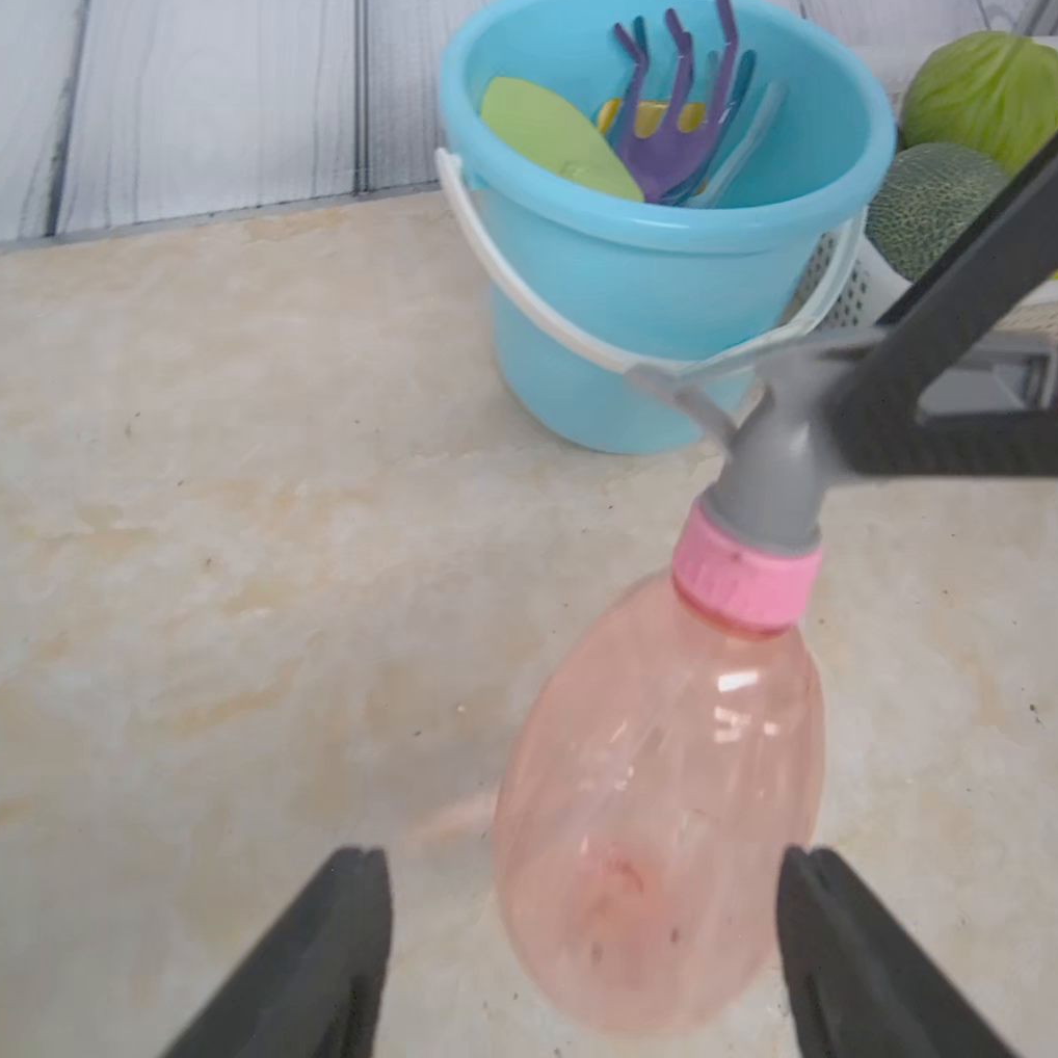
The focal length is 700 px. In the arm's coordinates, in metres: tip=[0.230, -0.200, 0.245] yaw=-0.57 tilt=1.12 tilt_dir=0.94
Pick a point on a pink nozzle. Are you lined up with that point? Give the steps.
Pink nozzle: pixel (743, 583)
Spot straight below the gripper: (498, 975)
Gap right in the image ≈ 0.036 m
Gap up in the image ≈ 0.047 m
Image right, in the arm's axes = (cos(yaw), sin(yaw)) = (cos(-0.57), sin(-0.57)) = (0.842, -0.540)
Image up, in the arm's axes = (-sin(yaw), cos(yaw)) = (0.540, 0.842)
Move = gap right × image right + gap up × image up = 0.036 × (0.842, -0.540) + 0.047 × (0.540, 0.842) = (0.056, 0.020) m
Target = tip + move = (0.230, -0.200) + (0.056, 0.020) = (0.286, -0.180) m
Length of the move = √(0.056² + 0.020²) = 0.059 m
Lined up (within 0.02 m)? 0.059 ≥ 0.02, so no
